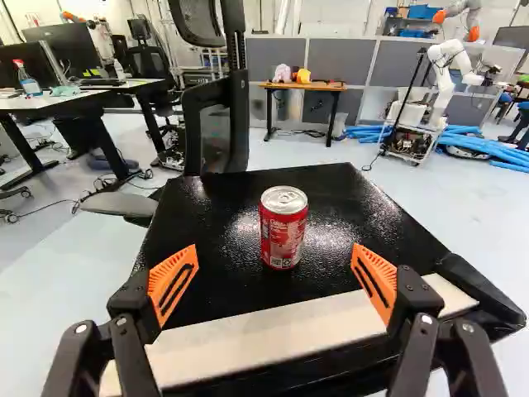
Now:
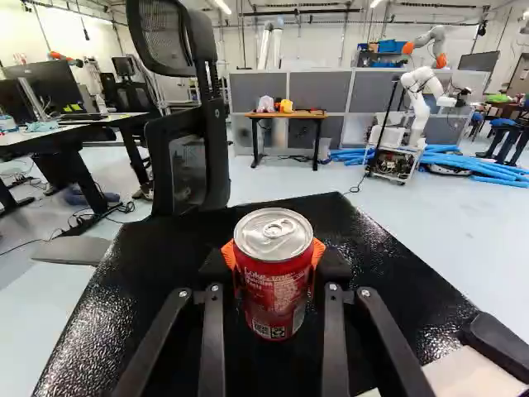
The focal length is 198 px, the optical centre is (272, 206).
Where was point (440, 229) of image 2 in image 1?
[448, 211]
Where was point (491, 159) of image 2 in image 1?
[513, 144]
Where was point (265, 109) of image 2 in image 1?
[281, 79]
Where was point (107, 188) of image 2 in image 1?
[127, 155]
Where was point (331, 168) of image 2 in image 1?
[344, 145]
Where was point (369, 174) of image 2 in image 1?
[383, 153]
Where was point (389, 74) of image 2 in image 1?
[417, 44]
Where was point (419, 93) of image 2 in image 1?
[445, 69]
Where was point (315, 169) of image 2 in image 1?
[328, 145]
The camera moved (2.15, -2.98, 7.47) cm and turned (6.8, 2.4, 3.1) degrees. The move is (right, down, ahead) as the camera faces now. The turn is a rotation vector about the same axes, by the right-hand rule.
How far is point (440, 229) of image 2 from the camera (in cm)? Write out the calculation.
Same point in image 1: (448, 211)
Lens distortion: small
Without the rotation = (448, 211) rotated by (-6.8, -2.4, -3.1) degrees = (435, 225)
Parallax in x = 435 - 440 = -5 px, too small to triangulate
Estimated depth ~ 166.4 cm
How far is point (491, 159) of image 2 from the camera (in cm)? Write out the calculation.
Same point in image 1: (513, 144)
Lens distortion: too large to triangulate
Estimated depth ~ 272.9 cm
